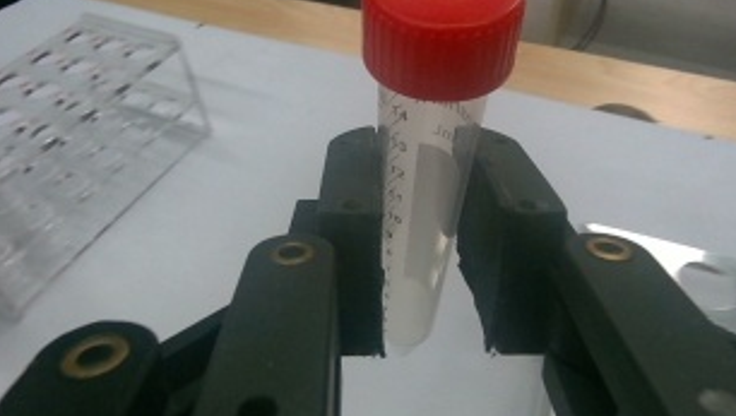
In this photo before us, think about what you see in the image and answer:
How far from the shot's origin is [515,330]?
84mm

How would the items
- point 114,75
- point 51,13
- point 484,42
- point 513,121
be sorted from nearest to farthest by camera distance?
point 484,42
point 114,75
point 513,121
point 51,13

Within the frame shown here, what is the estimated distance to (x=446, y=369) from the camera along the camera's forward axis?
23.4cm

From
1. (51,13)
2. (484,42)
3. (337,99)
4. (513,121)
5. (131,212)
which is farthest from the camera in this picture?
(51,13)

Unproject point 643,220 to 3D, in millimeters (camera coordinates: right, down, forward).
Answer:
(149, 6, 279)

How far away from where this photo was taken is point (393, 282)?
0.332ft

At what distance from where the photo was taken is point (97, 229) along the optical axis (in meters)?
0.295

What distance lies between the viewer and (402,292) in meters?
0.103

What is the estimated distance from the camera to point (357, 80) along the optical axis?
0.381m

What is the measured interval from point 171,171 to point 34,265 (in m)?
0.092

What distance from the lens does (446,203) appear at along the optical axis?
0.276 ft

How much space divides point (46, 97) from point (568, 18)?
5.170 ft

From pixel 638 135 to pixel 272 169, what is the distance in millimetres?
230

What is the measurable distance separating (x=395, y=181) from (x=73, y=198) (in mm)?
251

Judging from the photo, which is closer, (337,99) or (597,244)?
(597,244)

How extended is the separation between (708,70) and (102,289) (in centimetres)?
170.8

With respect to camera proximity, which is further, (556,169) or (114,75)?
(556,169)

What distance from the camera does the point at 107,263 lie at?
284 mm

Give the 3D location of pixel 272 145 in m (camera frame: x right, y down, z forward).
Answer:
(-0.061, -0.041, 0.338)

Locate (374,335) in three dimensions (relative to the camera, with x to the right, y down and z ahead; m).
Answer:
(0.001, 0.020, 0.083)

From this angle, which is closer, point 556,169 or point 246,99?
point 556,169

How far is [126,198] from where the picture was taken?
309 millimetres

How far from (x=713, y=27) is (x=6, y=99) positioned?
6.438ft
